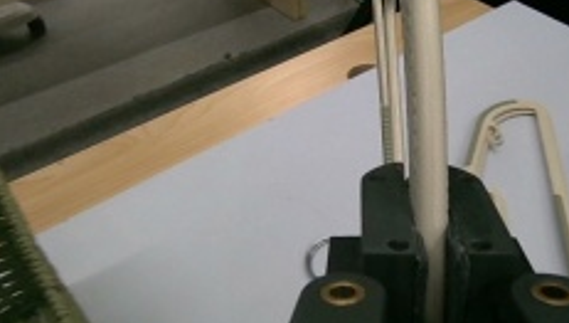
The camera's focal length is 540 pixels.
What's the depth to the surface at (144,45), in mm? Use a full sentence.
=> Measured from the camera, the surface at (144,45) is 1794 millimeters away.
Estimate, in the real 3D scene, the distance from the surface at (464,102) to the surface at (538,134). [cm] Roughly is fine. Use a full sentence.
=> Going straight from the surface at (464,102) to the surface at (538,134) covers 8 centimeters.
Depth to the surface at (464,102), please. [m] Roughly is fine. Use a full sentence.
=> Seen from the camera, the surface at (464,102) lies at a depth of 0.53 meters.
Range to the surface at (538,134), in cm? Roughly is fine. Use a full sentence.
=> The surface at (538,134) lies at roughly 49 centimeters from the camera.
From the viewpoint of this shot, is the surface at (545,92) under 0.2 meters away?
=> no
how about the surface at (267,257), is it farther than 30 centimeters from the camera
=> yes
